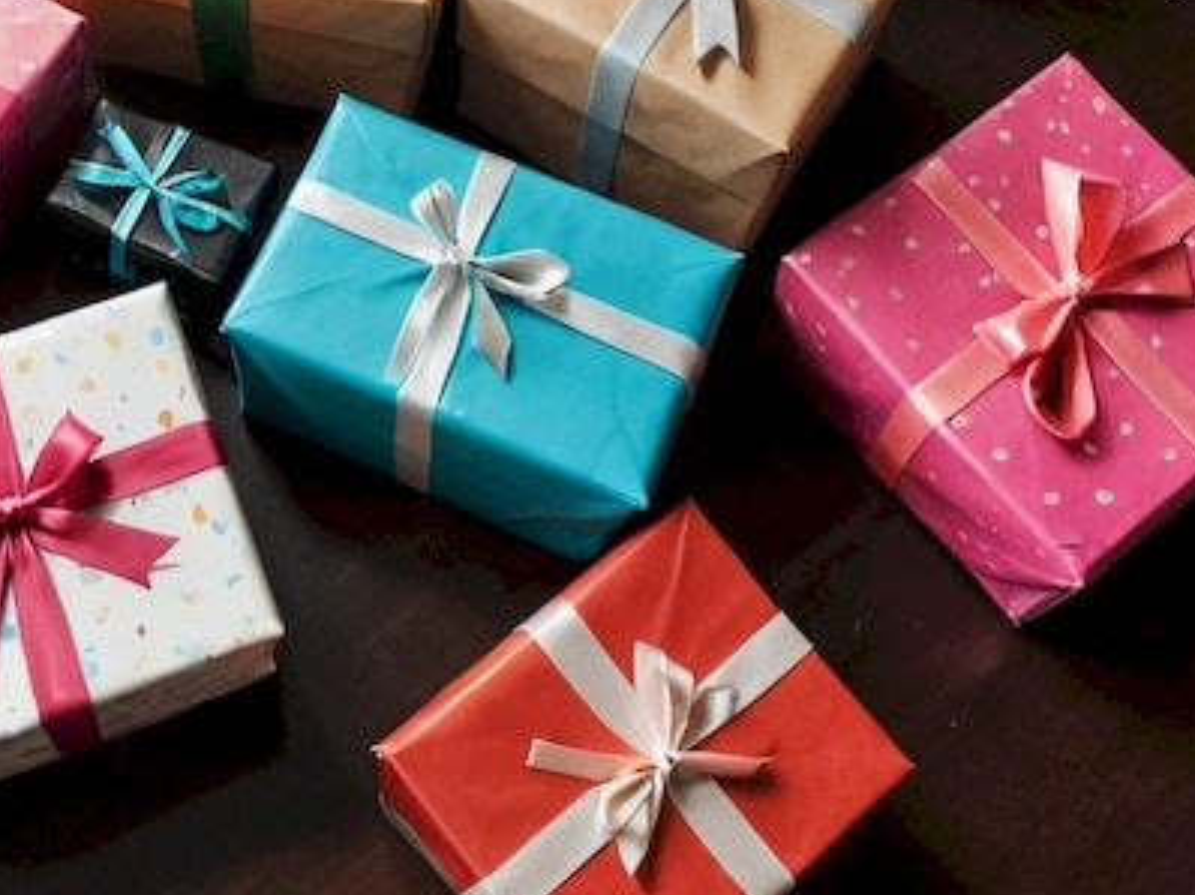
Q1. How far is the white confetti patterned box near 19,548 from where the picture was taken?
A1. 132 cm

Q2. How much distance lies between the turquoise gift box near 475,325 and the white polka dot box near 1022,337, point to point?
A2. 24 cm

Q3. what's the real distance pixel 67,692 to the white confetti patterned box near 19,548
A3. 7 cm

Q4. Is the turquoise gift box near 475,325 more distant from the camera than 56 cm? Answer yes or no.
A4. yes

